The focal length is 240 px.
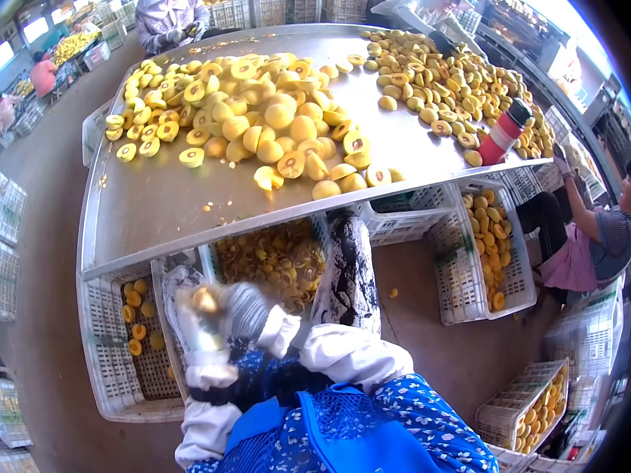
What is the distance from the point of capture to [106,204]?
47.6cm

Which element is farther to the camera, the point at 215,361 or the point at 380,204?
the point at 380,204

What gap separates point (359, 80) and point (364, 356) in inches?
36.03

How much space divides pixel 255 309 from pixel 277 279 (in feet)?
1.12

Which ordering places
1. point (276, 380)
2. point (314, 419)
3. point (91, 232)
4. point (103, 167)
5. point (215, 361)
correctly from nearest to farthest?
point (314, 419) < point (215, 361) < point (276, 380) < point (91, 232) < point (103, 167)

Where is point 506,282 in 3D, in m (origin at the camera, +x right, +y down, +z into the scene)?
(0.831, 0.183, 0.784)

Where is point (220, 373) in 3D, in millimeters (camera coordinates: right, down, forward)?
(-129, 194, 282)

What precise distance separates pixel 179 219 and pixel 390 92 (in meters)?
0.77

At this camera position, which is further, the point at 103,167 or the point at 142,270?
the point at 142,270

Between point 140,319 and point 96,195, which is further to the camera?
point 140,319

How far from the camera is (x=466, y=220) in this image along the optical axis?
2.303 feet

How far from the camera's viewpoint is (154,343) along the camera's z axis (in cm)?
68.0

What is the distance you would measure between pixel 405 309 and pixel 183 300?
2.530 ft

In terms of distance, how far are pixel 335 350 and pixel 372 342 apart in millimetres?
61

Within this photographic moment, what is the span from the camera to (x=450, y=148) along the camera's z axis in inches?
26.02

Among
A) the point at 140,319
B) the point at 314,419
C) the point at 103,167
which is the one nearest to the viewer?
the point at 314,419

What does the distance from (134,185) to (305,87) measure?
0.52 meters

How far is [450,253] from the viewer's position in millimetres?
803

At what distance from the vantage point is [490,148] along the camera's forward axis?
0.64m

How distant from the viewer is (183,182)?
1.698ft

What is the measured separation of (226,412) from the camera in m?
0.27

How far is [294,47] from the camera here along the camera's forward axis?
0.85 m

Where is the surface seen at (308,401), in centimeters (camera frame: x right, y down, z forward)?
(-0.3, 17.9, 21.9)
